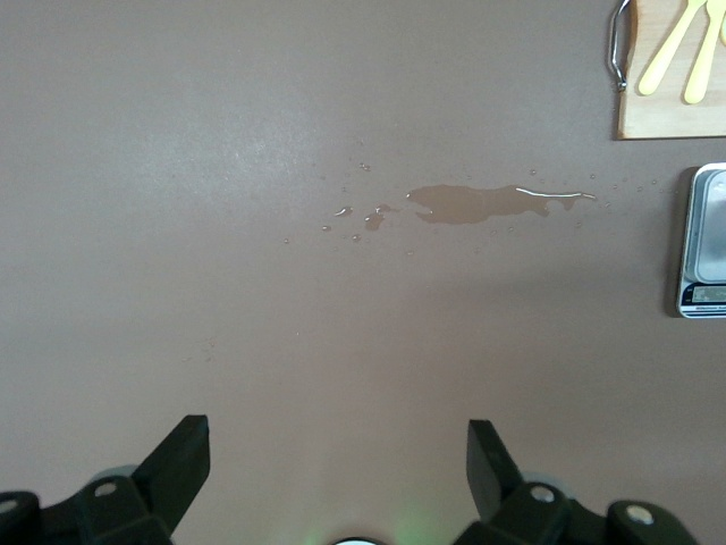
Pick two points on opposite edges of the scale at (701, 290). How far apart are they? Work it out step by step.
Actual size ≈ 19.7 cm
Edge pixels: (701, 168), (701, 317)
Size in pixels = 317 − 168 = 149 px
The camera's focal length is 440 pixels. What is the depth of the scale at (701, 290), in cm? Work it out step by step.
Distance = focal length × actual size / size in pixels = 440 × 19.7 / 149 = 58.2 cm
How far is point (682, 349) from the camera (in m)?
0.622
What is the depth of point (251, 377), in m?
0.649
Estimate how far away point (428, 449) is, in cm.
66.7
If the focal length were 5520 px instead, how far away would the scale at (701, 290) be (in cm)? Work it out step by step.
Distance = focal length × actual size / size in pixels = 5520 × 19.7 / 149 = 729.8 cm
